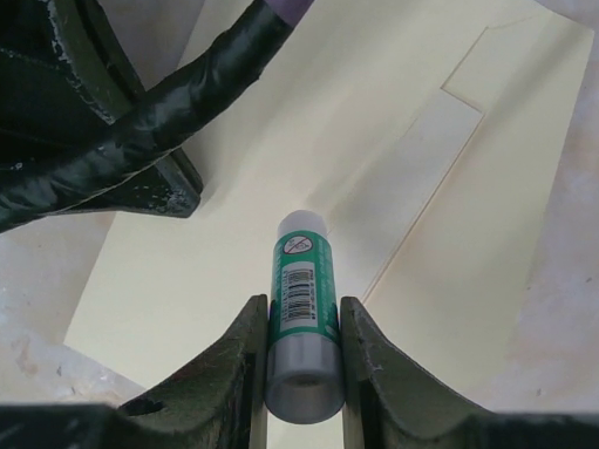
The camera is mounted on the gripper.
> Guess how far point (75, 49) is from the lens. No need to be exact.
About 130 millimeters.
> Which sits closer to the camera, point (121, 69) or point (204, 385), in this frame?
Point (204, 385), I think.
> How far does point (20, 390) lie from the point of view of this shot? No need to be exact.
Approximately 255 millimeters.
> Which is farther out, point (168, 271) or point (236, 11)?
Point (168, 271) sits farther back.
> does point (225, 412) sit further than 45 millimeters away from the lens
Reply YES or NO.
YES
